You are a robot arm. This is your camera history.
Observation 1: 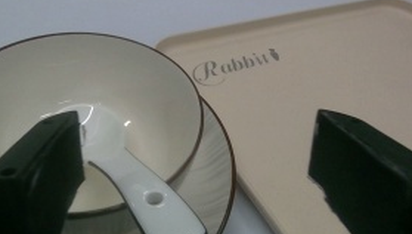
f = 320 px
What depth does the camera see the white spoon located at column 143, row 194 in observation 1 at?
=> 10.9 cm, roughly.
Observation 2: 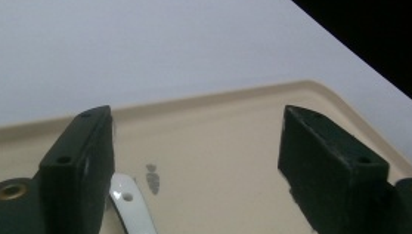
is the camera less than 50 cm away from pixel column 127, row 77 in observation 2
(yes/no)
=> yes
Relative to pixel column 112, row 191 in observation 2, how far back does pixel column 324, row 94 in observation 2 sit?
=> Close to 19.7 cm.
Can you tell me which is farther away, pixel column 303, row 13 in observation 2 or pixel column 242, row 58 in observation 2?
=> Looks like pixel column 303, row 13 in observation 2.
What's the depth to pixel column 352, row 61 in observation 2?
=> Estimated at 50.6 cm.
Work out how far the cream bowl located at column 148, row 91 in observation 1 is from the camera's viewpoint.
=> It's about 18.1 cm away.
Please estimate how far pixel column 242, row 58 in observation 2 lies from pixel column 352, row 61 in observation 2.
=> Best guess: 24.2 cm.
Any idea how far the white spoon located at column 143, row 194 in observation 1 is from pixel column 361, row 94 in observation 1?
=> Straight line: 25.5 cm.
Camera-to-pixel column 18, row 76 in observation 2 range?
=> Roughly 18.6 cm from the viewpoint.
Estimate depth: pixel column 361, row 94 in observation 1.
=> Around 30.4 cm.
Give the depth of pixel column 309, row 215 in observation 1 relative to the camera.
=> It's 20.5 cm away.
